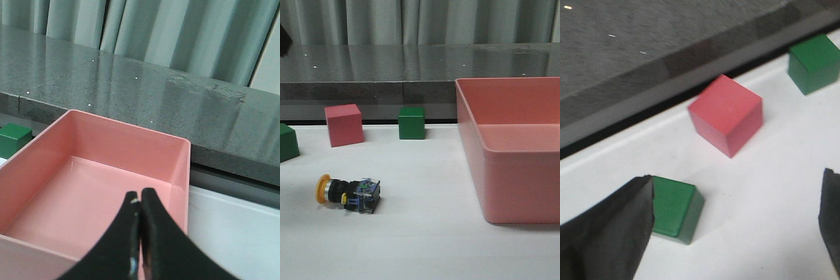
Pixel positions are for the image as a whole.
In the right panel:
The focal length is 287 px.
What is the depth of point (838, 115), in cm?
35.2
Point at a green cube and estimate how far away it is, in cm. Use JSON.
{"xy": [676, 208], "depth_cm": 26.5}
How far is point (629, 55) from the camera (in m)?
0.309
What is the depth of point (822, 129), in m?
0.345
